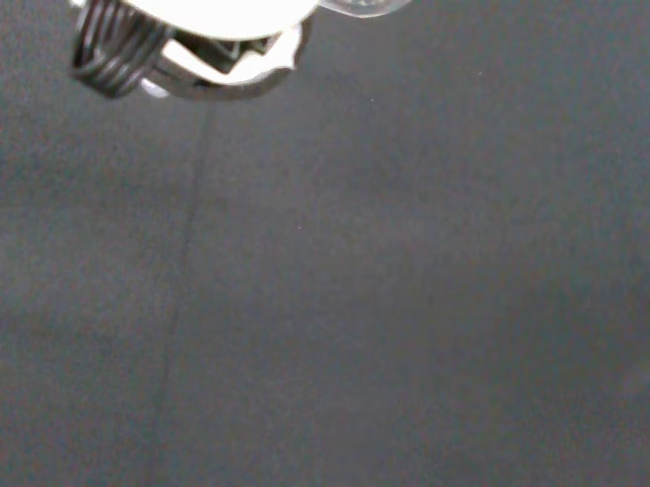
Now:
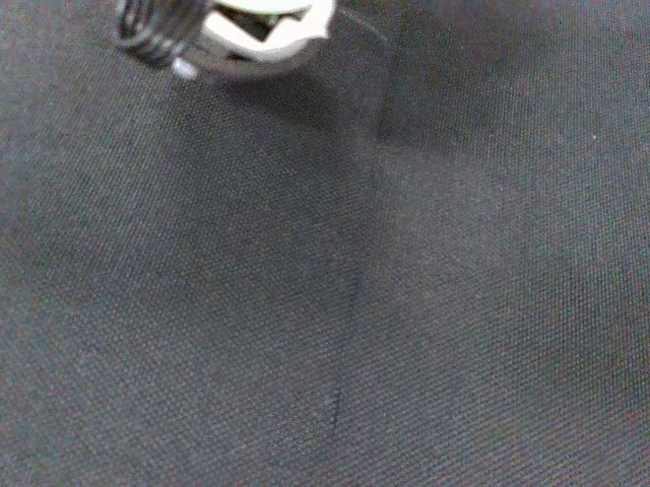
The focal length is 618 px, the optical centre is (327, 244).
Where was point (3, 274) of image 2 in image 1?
out of view
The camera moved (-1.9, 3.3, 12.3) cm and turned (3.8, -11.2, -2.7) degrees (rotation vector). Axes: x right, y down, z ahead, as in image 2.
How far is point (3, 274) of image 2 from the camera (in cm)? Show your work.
Match in image 1: out of view, so can't triangulate
Depth by eye: about 10.0 cm
